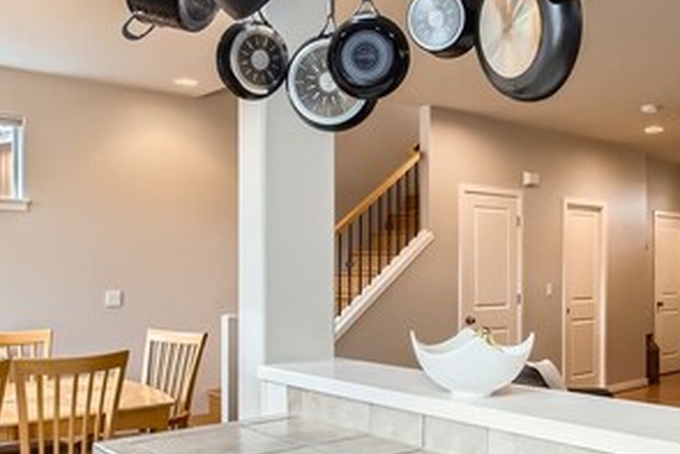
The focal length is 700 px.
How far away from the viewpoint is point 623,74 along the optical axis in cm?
505

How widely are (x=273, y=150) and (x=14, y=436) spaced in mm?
1722

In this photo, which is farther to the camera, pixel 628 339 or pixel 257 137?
pixel 628 339

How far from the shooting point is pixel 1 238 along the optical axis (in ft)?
16.2

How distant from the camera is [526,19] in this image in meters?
1.48

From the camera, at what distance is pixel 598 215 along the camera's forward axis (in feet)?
25.0

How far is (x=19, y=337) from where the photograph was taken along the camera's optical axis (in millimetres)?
3930

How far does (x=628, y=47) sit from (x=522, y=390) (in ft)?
10.9

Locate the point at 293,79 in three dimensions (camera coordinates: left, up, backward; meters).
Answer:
(0.14, 0.44, -2.18)

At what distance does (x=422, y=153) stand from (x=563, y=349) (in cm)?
262

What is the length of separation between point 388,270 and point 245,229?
11.1 ft

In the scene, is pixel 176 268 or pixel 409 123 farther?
pixel 409 123

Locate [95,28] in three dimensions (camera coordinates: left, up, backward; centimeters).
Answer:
(139, 113, -417)

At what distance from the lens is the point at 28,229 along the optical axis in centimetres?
506

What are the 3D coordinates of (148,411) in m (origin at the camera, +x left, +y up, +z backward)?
(0.88, -0.86, -3.22)

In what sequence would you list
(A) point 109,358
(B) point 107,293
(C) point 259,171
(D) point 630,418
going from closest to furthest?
1. (D) point 630,418
2. (C) point 259,171
3. (A) point 109,358
4. (B) point 107,293

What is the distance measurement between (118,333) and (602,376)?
509 cm

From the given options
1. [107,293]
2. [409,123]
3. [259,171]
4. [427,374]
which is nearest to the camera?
[427,374]

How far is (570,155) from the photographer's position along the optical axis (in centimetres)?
733

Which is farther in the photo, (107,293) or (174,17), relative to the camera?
(107,293)

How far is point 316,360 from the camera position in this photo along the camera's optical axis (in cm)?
244

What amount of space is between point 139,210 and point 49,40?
5.11 ft

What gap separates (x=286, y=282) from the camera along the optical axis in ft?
7.90
